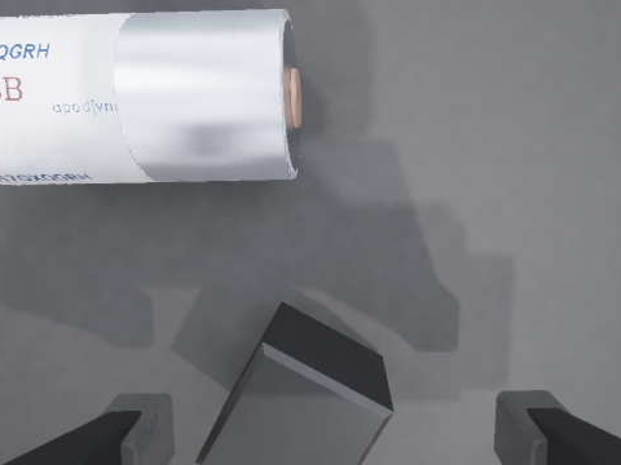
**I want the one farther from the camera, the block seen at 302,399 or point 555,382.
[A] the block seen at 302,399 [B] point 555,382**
B

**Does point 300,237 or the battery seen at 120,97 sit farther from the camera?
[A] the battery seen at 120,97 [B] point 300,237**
B

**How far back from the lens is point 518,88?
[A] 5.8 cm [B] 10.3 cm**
B

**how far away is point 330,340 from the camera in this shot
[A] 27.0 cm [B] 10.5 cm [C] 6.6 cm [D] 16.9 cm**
B

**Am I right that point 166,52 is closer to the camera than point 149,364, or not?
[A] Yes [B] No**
A

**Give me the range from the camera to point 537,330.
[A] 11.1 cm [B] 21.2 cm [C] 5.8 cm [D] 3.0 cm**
A

